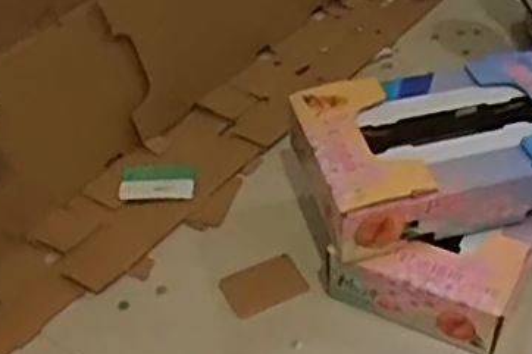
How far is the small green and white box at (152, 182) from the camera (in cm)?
131.1
